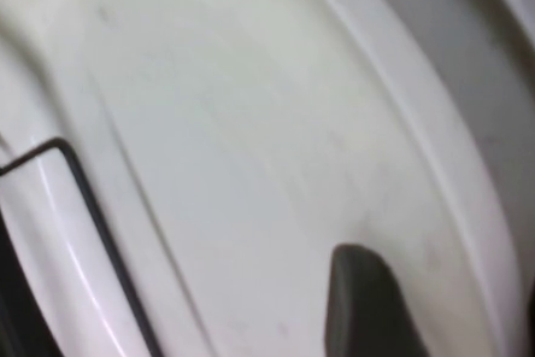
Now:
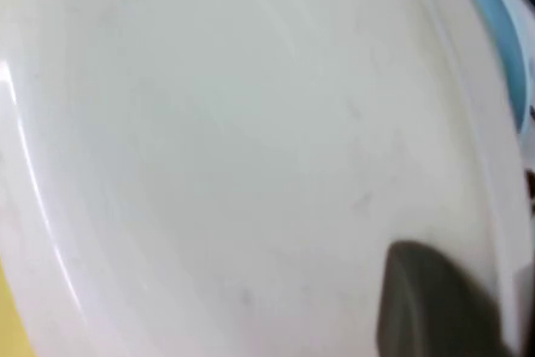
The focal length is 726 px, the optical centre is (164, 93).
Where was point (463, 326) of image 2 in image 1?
on the gripper
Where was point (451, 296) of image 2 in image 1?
on the gripper
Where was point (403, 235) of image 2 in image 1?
moved
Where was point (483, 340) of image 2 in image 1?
on the gripper
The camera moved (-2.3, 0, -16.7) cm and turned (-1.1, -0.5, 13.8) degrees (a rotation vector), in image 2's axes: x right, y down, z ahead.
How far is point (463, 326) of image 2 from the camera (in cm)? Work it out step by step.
Match in image 1: it moves with the camera, so can't triangulate
Depth ~ 8.7 cm
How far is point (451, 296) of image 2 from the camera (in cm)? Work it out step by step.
Match in image 1: it moves with the camera, so can't triangulate
Depth ~ 9.4 cm
